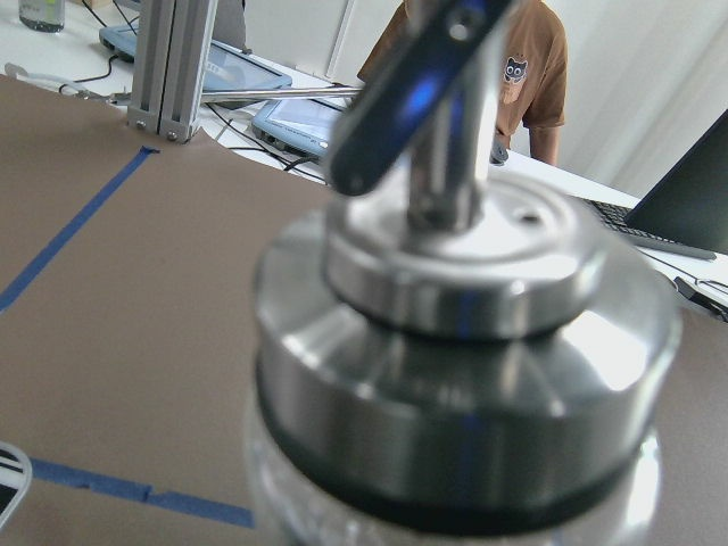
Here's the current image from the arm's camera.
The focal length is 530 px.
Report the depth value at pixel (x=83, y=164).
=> 47.6 centimetres
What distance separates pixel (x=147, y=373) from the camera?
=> 33.1 centimetres
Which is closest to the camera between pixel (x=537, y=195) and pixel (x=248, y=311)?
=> pixel (x=537, y=195)
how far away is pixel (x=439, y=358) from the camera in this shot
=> 13.9 centimetres
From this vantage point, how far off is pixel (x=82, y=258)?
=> 38.7 centimetres
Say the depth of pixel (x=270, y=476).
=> 17.7 centimetres
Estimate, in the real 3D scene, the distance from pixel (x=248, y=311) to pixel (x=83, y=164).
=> 22.0 centimetres
